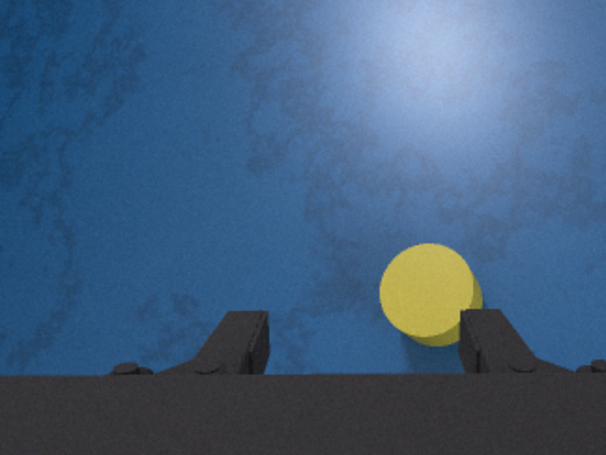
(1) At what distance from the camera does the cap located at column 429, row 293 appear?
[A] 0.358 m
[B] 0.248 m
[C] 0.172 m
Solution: [B]
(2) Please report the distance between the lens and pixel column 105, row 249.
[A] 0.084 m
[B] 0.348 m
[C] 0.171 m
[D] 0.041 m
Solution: [B]
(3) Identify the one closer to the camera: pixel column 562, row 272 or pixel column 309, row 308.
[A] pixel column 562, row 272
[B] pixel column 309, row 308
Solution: [A]
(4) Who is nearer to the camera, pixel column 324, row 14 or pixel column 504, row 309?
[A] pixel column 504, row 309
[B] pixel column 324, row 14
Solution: [A]
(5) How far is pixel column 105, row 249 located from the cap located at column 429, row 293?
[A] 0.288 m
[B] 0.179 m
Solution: [B]
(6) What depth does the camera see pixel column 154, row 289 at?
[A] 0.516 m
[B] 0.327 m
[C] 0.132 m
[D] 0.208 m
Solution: [B]
